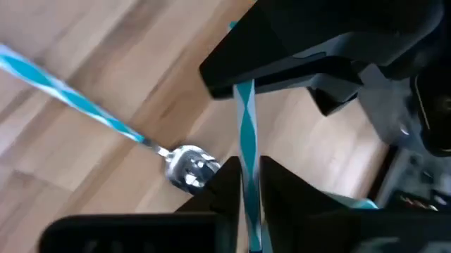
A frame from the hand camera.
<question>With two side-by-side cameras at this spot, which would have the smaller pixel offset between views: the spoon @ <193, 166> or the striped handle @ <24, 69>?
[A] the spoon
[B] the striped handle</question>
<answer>A</answer>
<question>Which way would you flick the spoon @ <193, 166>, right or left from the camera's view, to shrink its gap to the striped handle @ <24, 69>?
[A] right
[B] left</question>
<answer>B</answer>
